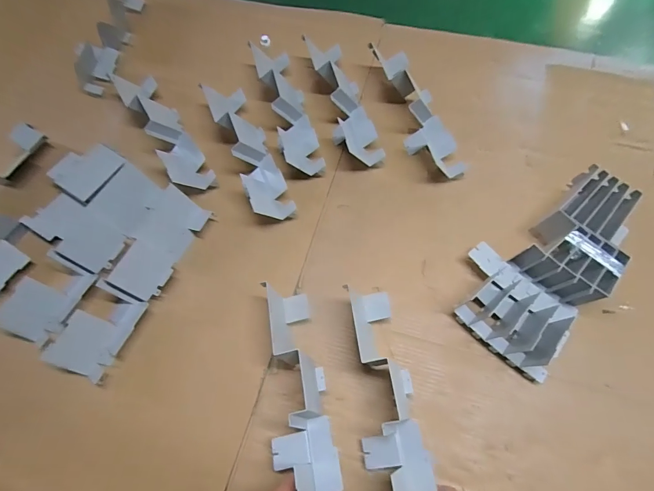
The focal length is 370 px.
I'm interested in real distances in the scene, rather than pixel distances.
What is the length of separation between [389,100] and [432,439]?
2.108ft

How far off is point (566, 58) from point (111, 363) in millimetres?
1072

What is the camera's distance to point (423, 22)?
209.6 centimetres

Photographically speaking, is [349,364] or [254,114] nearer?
[349,364]

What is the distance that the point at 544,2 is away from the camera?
6.404 ft

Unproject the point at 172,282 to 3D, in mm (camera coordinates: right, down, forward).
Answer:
(-259, 62, 613)

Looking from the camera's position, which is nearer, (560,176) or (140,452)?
(140,452)

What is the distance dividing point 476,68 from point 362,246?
0.508m

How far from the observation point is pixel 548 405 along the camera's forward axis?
0.525 meters

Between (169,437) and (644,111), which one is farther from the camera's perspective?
(644,111)

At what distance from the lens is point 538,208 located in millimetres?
656

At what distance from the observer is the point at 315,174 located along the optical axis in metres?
0.702

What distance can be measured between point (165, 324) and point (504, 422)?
0.541 m

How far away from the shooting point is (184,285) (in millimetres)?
617

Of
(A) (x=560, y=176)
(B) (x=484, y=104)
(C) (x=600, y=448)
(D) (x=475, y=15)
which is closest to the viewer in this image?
(C) (x=600, y=448)

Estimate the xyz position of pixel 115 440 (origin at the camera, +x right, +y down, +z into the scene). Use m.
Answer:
(-0.315, 0.289, 0.542)

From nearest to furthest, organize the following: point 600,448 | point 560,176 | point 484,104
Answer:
point 600,448 → point 560,176 → point 484,104

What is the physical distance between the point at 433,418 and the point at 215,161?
577mm

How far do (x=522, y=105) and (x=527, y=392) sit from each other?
0.566 meters

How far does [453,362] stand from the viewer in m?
0.557

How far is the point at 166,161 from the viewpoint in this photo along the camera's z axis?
660 millimetres

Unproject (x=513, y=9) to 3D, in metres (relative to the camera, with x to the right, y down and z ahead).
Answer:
(1.018, -1.283, 1.988)

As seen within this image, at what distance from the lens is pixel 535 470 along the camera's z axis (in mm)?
500
